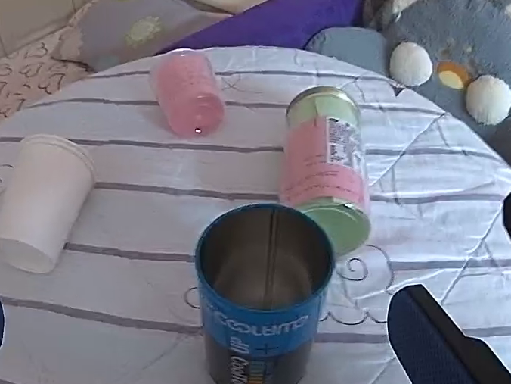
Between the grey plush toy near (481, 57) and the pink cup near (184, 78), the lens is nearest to the pink cup.
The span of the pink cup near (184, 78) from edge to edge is 2.3 inches.
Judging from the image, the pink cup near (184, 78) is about 3.4 inches long.
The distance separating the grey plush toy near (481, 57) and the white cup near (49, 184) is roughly 31.2 inches.
